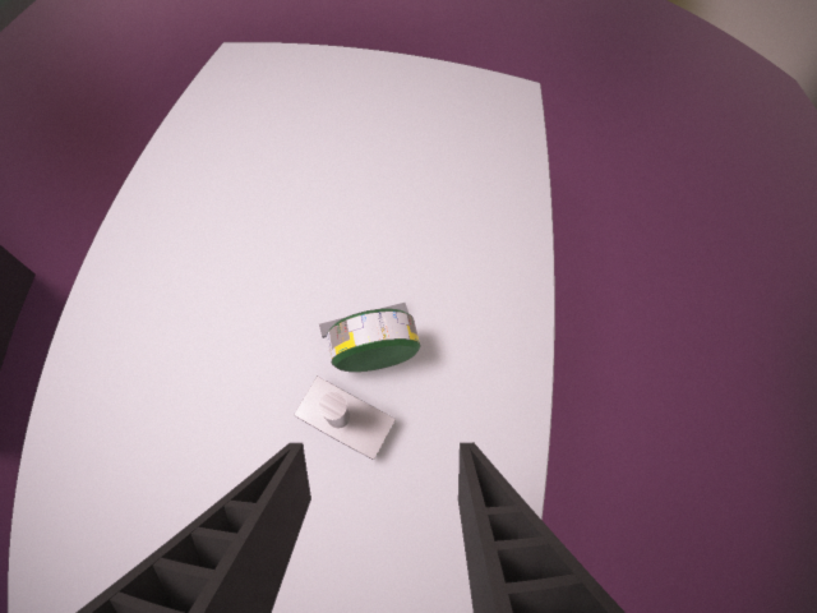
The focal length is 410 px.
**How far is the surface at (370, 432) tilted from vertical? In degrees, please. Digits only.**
90

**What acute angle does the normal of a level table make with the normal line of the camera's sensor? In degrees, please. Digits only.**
24

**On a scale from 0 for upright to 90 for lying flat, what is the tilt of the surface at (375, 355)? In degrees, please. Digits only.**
0

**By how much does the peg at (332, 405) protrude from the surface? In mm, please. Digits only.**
64

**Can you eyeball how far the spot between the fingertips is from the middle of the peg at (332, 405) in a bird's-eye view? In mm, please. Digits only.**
61

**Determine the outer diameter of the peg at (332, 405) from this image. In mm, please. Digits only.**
22

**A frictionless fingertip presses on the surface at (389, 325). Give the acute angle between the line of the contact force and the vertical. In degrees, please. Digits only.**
19

